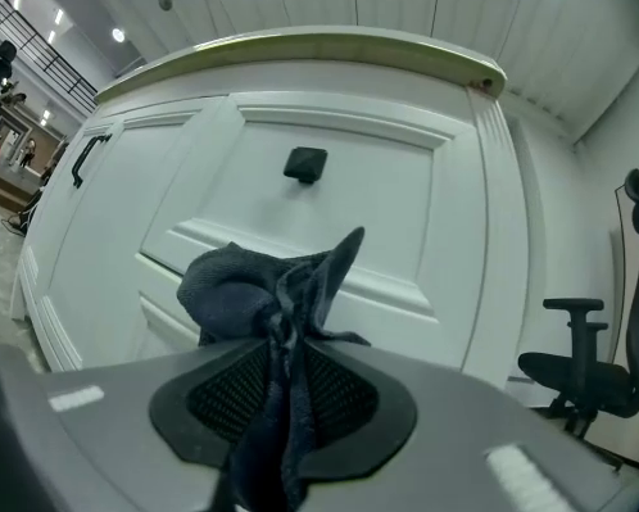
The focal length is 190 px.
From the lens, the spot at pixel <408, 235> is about 13.7 centimeters away.
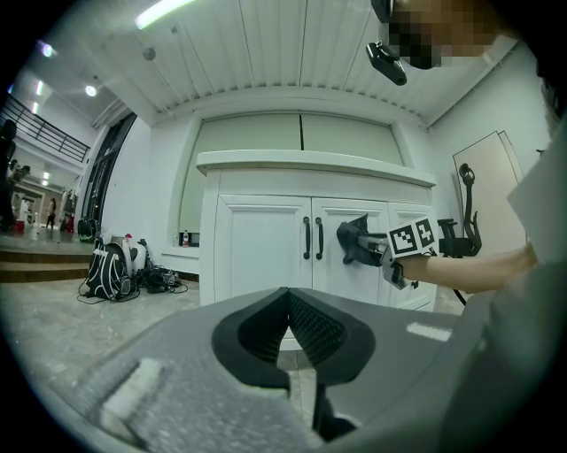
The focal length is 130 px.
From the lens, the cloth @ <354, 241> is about 35.7 centimeters away.
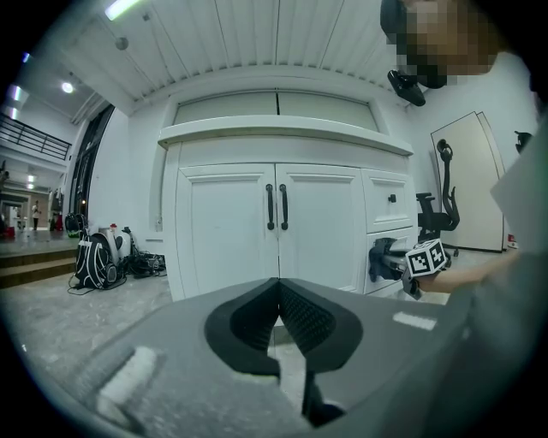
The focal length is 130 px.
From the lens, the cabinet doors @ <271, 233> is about 33.4 centimeters away.
